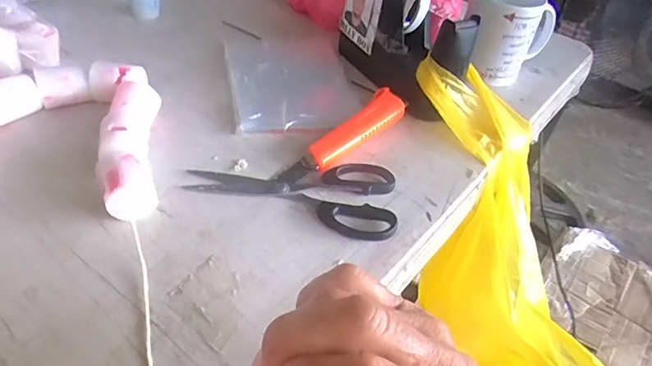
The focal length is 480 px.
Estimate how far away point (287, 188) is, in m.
0.392
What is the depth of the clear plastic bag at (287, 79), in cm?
53.7
